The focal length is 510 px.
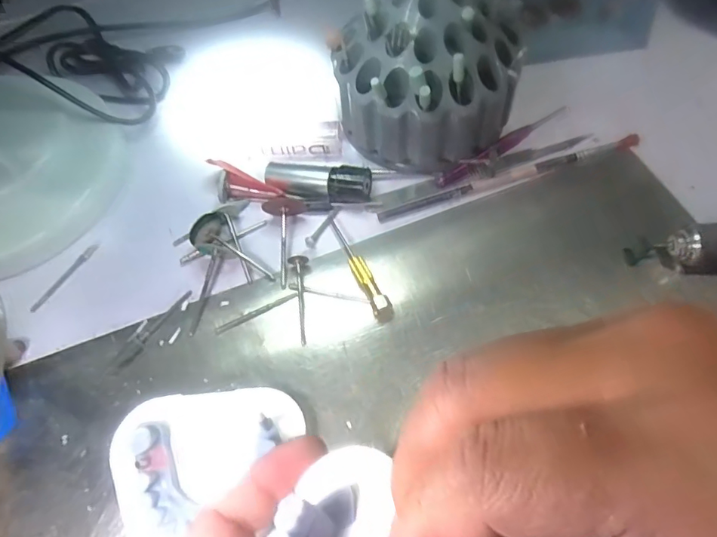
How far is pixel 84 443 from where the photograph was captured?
0.23m

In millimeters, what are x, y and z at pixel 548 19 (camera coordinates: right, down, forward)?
(128, -168, 341)

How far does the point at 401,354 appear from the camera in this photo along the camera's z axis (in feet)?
0.79

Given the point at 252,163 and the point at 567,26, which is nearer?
the point at 252,163

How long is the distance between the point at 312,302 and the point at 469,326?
78 millimetres

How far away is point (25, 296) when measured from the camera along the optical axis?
0.26 metres

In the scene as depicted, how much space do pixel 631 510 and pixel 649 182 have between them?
24.4 centimetres

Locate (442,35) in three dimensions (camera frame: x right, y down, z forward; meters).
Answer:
(0.041, -0.113, 0.246)

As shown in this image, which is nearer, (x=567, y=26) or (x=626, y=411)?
(x=626, y=411)

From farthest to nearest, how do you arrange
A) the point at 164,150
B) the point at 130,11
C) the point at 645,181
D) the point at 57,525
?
the point at 130,11 > the point at 164,150 > the point at 645,181 > the point at 57,525

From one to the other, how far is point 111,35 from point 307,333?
27.5cm

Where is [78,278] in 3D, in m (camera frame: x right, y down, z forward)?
(-0.152, 0.006, 0.275)

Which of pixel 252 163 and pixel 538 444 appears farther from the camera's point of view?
pixel 252 163

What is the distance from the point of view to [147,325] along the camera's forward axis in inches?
10.05

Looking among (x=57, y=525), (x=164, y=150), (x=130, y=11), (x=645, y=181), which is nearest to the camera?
(x=57, y=525)

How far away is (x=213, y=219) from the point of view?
27.3 cm

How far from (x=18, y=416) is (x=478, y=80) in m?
0.27

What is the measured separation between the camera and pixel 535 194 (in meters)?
0.28

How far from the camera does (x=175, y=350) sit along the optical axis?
249 millimetres

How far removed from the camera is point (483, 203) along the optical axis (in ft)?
0.92

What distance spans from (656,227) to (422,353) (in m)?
0.14

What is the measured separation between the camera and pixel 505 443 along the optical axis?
96mm

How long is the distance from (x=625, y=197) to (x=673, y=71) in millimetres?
118
